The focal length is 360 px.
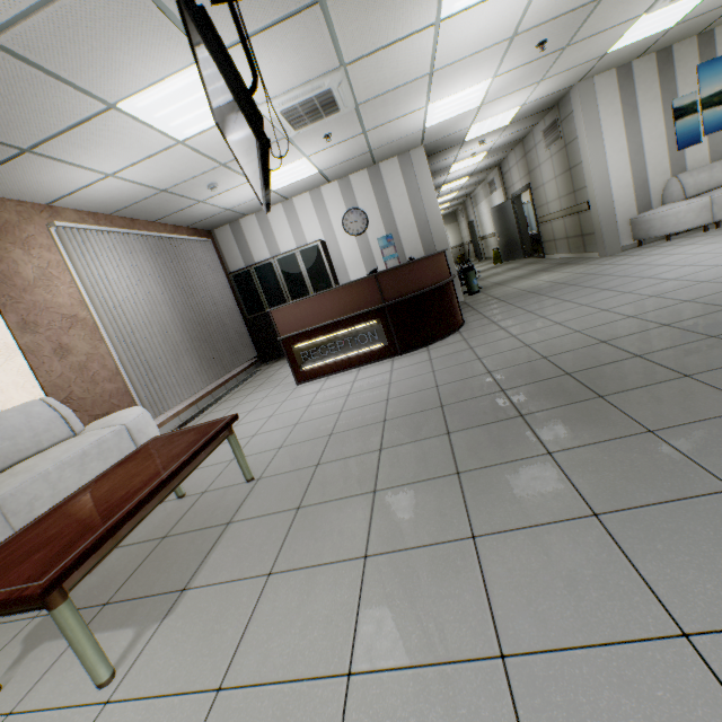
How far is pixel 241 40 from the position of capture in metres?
2.46

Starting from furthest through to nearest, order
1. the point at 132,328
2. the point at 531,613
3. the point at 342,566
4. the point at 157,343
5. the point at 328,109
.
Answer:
1. the point at 157,343
2. the point at 132,328
3. the point at 328,109
4. the point at 342,566
5. the point at 531,613

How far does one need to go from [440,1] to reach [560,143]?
6.22 m

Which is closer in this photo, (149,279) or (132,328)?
(132,328)

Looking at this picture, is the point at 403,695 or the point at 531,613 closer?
the point at 403,695

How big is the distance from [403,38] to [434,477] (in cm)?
423

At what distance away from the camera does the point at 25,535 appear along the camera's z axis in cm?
183

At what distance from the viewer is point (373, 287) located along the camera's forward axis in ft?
16.1

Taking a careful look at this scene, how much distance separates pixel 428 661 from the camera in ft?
3.80

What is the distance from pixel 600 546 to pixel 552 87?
8.08 metres

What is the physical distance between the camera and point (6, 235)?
13.0ft

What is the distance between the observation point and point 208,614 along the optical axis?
1.66m

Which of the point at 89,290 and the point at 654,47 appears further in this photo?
the point at 654,47

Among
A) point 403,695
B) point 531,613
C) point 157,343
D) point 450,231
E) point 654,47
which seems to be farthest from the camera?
point 450,231

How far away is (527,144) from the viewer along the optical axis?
32.0 ft

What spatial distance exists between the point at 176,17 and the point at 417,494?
3.58m

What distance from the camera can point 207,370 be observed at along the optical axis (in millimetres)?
6527

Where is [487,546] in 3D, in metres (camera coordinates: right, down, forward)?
(0.53, 0.78, 1.51)

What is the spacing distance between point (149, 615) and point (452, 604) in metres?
1.50

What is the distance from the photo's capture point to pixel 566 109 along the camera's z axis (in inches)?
291

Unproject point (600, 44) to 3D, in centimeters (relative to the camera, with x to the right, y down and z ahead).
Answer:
(358, -473, 539)

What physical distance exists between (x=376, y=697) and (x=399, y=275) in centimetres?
438

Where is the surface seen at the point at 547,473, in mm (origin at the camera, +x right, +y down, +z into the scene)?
(939, 565, 1816)
